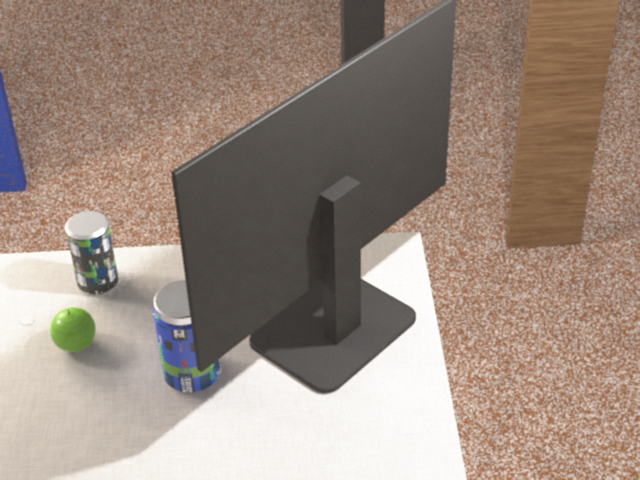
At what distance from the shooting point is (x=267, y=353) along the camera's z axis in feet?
5.628

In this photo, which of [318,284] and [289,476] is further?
[318,284]

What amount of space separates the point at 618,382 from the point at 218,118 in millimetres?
1485

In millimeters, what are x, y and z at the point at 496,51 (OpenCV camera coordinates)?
(574, -613, 3801)

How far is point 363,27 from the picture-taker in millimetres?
3321

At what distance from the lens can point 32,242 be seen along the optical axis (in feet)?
10.243

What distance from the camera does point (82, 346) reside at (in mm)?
1717

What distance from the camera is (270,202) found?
4.878 ft

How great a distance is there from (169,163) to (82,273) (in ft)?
5.242

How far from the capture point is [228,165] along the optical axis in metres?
1.389

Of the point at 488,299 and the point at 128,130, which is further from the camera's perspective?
the point at 128,130

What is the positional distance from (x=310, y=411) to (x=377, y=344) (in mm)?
155

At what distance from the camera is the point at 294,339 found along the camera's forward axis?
5.696ft

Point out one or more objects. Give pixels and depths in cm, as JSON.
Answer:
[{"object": "monitor", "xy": [317, 208], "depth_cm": 157.6}]

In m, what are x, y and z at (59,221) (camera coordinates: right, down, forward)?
(-0.710, -0.050, 3.187)

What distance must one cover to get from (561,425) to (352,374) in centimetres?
106.0

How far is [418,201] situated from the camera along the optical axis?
178.3 centimetres

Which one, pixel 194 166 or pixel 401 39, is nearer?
pixel 194 166
